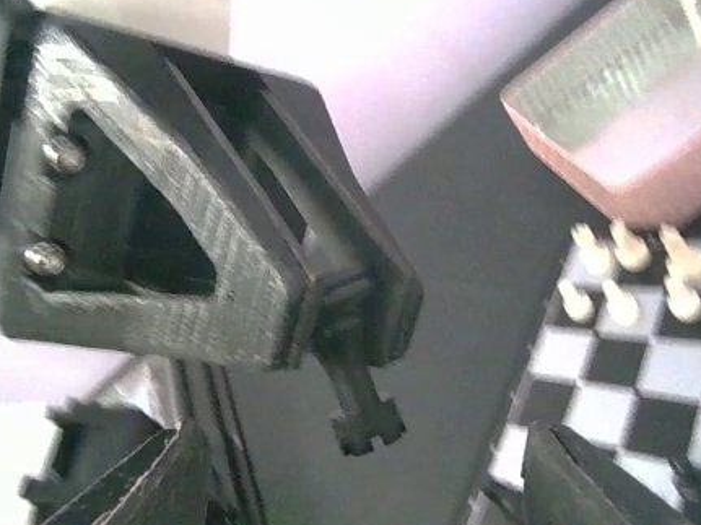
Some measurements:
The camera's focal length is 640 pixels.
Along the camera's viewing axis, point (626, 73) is 50.8cm out.
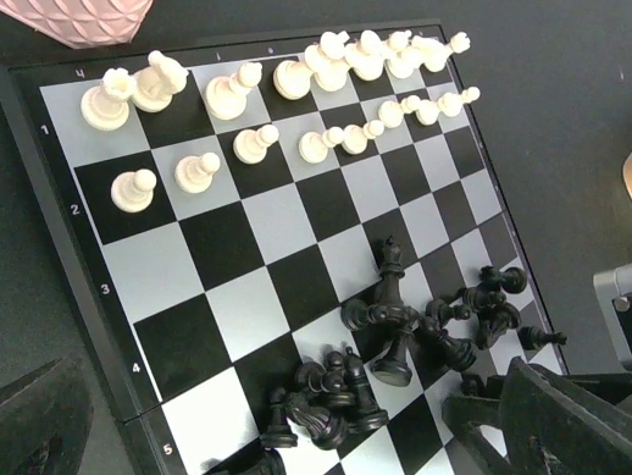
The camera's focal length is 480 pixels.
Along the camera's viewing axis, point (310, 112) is 24.6cm out.
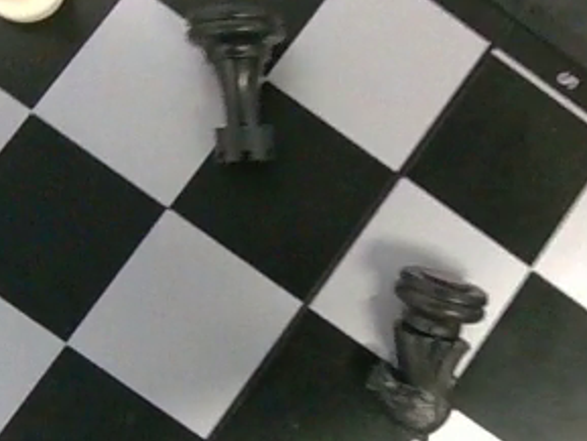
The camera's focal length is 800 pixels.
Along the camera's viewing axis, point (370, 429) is 15.3cm out.
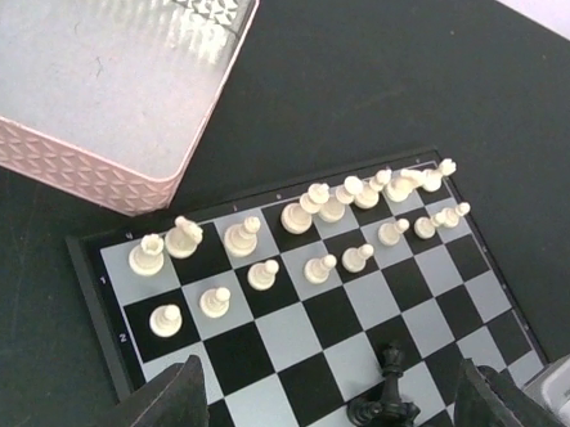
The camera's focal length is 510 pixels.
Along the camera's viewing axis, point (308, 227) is 31.9cm out.
